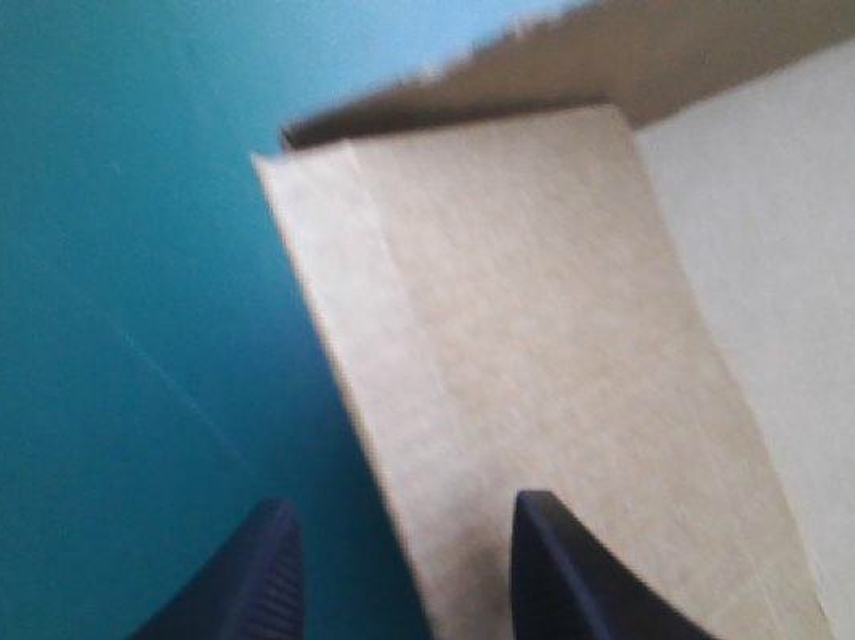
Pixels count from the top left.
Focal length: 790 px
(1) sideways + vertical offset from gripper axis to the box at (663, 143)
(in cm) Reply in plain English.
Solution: To line the gripper up with the box at (663, 143) in its own frame, it should move 7.0 centimeters right and 4.7 centimeters up.
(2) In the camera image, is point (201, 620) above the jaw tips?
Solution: No.
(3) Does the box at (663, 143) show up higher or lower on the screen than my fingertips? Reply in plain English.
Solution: The box at (663, 143) is higher in the image.
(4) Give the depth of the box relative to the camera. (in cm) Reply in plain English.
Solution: Relative to the camera, the box sits at a depth of 21.2 centimeters.
